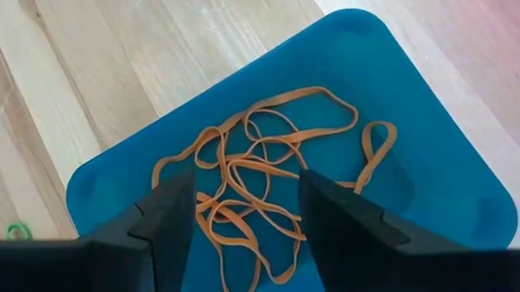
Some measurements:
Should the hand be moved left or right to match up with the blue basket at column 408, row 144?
right
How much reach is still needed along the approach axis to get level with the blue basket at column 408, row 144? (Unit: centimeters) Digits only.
7.1
